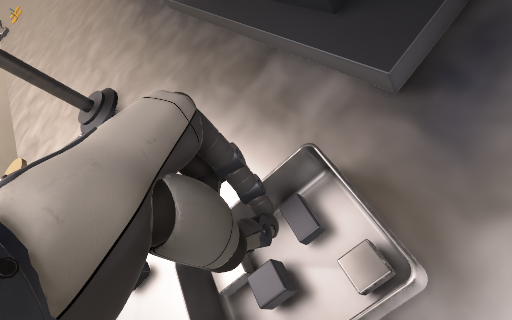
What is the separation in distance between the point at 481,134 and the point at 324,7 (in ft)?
0.602

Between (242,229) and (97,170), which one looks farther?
(242,229)

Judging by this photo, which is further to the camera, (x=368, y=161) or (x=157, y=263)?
(x=157, y=263)

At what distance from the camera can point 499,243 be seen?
194 mm

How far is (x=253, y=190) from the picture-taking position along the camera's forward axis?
183 mm

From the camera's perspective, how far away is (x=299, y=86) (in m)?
0.337

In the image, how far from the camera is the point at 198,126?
0.131 metres

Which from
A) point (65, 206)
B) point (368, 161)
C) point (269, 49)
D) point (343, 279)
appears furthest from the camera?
point (269, 49)

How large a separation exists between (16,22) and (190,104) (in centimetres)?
194.3

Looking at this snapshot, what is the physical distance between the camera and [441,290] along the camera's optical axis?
200 millimetres

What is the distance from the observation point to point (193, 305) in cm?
25.0

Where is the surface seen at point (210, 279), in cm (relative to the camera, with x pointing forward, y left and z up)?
(29.3, 4.3, -11.3)

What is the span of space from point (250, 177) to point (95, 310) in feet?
0.381

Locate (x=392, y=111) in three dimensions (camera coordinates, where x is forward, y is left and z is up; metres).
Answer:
(0.267, -0.118, 0.042)

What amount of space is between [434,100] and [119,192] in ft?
0.833

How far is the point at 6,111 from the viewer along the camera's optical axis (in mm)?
3062

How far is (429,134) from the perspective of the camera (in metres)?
0.242

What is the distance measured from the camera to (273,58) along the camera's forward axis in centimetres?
37.8

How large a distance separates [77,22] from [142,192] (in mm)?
1065

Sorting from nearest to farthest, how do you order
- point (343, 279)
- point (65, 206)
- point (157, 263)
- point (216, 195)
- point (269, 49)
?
point (65, 206) → point (216, 195) → point (343, 279) → point (157, 263) → point (269, 49)

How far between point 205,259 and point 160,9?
0.639m

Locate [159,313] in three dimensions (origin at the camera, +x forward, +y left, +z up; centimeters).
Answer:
(32.1, 10.0, -15.9)

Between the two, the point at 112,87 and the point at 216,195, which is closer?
the point at 216,195
